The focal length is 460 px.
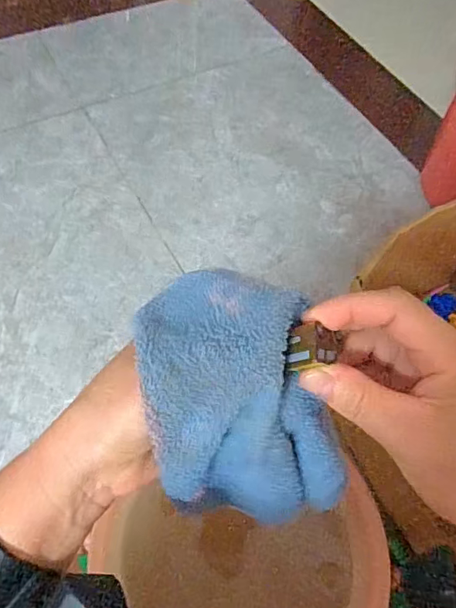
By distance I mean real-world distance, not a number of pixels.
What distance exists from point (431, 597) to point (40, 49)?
1.485 metres

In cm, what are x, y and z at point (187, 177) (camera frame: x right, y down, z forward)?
(-9.0, -28.5, 104.2)

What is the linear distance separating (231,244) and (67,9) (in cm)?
112.0

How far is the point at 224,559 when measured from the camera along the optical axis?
0.644 metres

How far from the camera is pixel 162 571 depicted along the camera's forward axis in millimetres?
625

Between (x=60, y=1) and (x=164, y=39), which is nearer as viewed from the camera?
(x=164, y=39)

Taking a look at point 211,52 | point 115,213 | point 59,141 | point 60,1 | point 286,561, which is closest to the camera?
point 286,561

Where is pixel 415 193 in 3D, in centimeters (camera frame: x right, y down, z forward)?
(41.8, -24.6, 103.6)

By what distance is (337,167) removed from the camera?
3.535 feet

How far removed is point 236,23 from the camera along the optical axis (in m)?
1.389

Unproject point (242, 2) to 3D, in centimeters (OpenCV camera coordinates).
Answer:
(4.7, -95.0, 145.9)

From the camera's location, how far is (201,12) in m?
1.423

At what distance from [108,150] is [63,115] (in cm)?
17.3

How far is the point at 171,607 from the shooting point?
0.610 metres

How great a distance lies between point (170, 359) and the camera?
0.200 meters

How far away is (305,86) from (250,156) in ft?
1.053

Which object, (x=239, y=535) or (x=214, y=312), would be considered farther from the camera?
(x=239, y=535)

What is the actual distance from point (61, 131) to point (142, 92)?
24.1 centimetres

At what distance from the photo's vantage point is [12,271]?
0.884 meters

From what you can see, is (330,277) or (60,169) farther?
(60,169)

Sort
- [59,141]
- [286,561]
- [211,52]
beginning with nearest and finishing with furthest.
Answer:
[286,561] < [59,141] < [211,52]

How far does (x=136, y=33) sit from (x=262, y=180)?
2.267 ft

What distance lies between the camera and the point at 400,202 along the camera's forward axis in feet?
3.365
